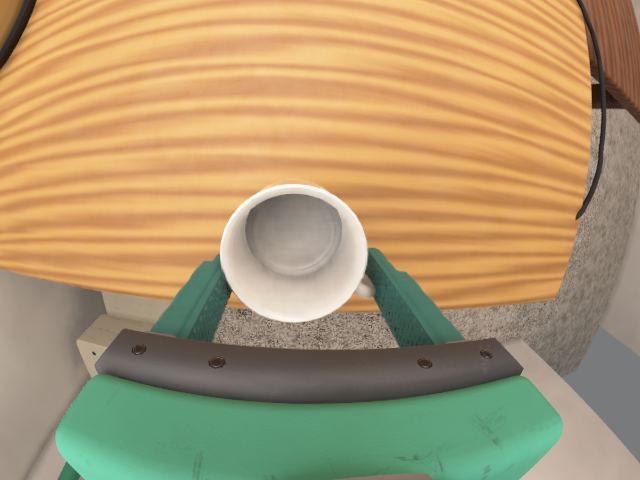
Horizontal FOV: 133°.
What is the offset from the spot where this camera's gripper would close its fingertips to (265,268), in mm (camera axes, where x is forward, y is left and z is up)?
(-5, 28, -7)

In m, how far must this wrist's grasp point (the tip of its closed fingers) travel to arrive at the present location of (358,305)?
0.159

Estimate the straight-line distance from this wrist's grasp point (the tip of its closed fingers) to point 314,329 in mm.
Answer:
1105

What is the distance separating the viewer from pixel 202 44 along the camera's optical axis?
22.8 centimetres

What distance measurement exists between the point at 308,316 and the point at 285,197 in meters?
0.083

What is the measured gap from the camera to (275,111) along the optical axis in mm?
261

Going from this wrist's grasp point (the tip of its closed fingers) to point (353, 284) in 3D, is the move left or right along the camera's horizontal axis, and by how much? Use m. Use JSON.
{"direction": "right", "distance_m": 0.031}

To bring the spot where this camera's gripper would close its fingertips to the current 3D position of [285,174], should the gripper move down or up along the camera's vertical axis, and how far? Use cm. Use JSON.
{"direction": "up", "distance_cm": 8.3}

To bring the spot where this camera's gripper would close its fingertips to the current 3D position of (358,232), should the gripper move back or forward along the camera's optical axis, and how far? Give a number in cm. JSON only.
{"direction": "back", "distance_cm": 6.3}

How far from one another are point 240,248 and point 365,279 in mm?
86

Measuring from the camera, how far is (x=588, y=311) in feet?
5.064

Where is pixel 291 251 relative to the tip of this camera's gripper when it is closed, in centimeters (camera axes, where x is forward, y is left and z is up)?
(-0.4, 0.9, 0.6)

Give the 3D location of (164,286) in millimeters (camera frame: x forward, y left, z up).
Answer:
(306, 195, -58)

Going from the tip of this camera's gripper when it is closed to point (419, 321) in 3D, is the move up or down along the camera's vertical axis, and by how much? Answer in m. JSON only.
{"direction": "down", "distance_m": 0.022}

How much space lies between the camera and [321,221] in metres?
0.199

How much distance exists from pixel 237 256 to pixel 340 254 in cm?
7.1

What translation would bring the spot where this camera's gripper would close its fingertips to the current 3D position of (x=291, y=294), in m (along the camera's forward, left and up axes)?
(-0.027, 0.006, -0.022)

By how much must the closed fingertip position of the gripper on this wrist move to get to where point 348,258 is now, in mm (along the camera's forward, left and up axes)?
(-35, -30, 3)

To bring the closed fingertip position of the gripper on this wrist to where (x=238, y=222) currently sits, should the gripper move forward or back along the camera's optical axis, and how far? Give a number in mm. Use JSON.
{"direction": "back", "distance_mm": 68}

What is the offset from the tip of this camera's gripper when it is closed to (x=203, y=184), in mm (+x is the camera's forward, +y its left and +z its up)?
(68, 113, 74)
